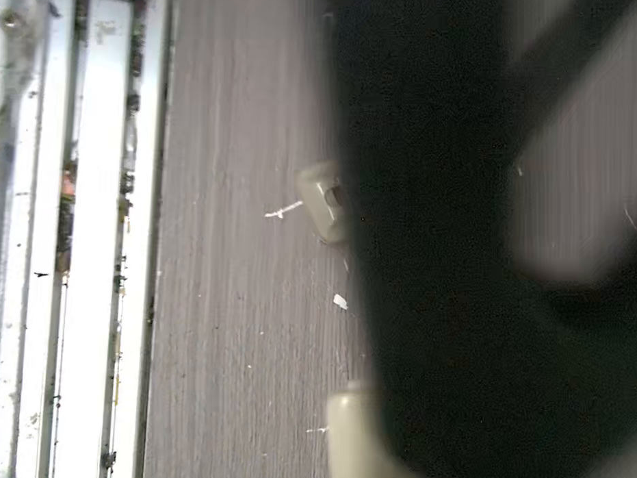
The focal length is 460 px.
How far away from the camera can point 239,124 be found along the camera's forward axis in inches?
13.26

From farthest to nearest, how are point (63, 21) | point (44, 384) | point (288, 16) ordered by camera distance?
point (288, 16) → point (63, 21) → point (44, 384)

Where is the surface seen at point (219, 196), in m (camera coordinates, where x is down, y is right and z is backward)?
(-0.023, -0.061, -0.328)

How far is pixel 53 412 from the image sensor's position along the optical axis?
0.297m

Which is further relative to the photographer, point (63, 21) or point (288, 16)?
point (288, 16)

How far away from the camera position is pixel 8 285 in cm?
30.3

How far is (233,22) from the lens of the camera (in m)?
0.347

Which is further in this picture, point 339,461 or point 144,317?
point 144,317

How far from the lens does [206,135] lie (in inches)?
13.13

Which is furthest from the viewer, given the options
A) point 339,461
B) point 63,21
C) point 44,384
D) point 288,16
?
point 288,16

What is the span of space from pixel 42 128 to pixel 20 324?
0.107 m

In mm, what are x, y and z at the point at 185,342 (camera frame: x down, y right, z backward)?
(64, -81, -312)

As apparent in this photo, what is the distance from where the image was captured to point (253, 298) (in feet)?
1.051

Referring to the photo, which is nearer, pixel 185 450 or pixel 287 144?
pixel 185 450

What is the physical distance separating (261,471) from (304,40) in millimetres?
278

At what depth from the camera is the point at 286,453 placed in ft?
1.007

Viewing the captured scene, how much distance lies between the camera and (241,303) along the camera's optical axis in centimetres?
31.9

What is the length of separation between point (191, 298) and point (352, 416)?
0.868 ft

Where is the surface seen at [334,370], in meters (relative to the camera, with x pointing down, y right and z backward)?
(0.087, 0.012, -0.319)

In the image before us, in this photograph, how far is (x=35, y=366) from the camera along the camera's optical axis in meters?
0.299

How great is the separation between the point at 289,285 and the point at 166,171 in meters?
0.101

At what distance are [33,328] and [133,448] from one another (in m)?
0.086

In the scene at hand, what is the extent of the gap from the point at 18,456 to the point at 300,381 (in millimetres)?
158
